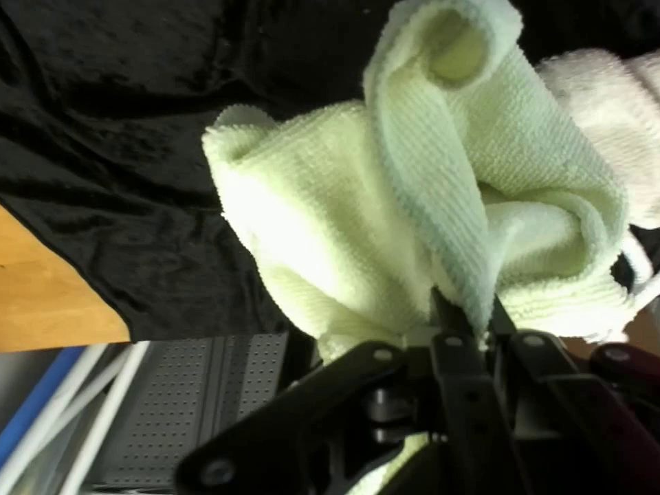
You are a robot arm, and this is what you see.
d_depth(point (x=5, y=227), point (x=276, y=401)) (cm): 38
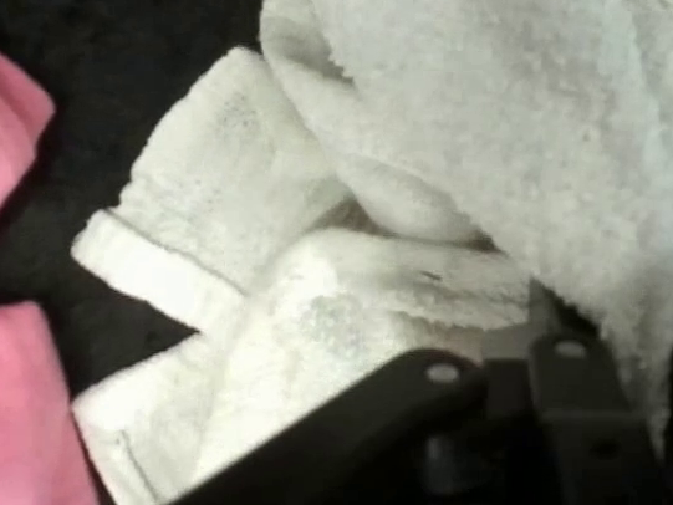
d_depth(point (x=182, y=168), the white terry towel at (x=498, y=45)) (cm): 9
